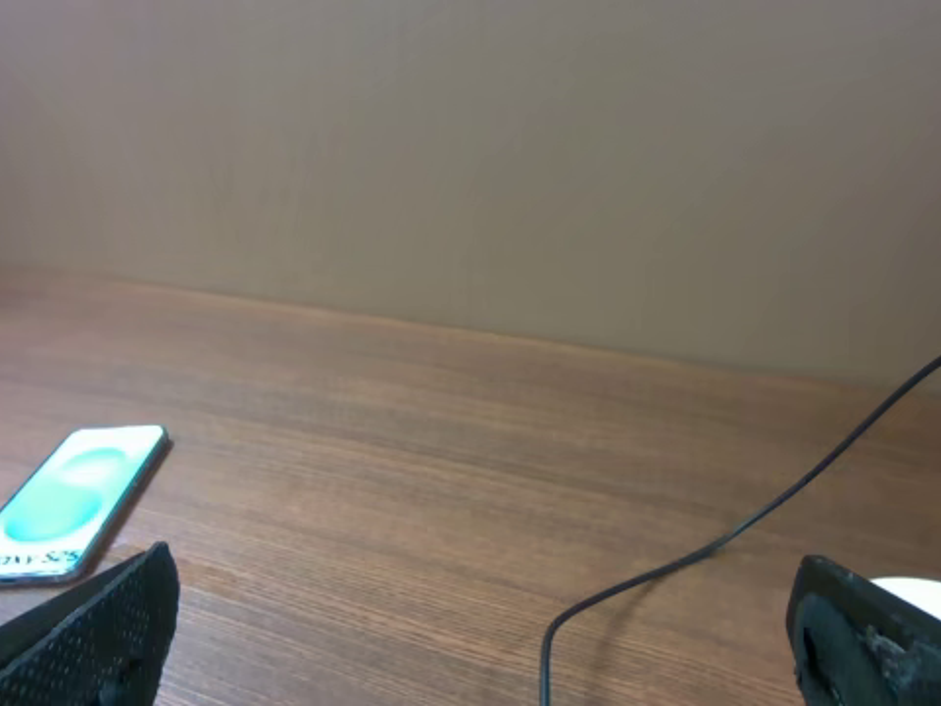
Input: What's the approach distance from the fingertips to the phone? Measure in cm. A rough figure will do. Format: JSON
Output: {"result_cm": 20}
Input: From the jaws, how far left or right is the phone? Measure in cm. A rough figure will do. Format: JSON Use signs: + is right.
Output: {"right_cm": -25}
